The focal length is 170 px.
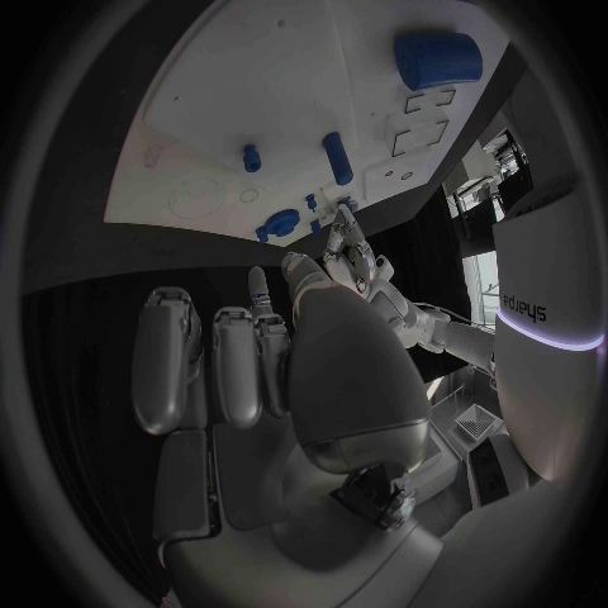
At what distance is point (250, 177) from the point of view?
0.14 metres

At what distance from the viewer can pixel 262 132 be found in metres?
0.10

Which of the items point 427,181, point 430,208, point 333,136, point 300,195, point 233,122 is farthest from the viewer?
point 430,208

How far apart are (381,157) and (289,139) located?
15.1cm

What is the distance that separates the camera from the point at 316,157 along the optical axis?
144 mm

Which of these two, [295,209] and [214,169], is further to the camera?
[295,209]

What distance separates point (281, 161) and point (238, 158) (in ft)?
0.13

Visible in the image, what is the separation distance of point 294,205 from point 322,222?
0.13 metres

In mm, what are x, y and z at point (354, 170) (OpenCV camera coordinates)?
(77, -150, 205)

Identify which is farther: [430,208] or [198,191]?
[430,208]

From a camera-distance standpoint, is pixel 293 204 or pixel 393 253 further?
pixel 393 253

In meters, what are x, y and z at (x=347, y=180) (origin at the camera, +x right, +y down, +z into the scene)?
(0.041, -0.084, 0.128)

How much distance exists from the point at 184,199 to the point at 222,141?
0.08m

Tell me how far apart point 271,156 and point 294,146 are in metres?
0.02

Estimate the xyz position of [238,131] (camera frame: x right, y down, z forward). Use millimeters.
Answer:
(-42, -95, 90)

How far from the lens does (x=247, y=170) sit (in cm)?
11.2

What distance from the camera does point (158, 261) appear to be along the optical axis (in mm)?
232

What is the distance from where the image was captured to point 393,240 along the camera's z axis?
1307 mm

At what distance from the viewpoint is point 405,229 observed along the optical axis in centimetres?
133.2

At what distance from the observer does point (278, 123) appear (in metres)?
0.10

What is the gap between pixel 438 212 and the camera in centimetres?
113.8

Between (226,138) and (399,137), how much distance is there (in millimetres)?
162

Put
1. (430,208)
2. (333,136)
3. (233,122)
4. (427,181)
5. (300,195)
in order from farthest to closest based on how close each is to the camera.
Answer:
(430,208)
(427,181)
(300,195)
(333,136)
(233,122)
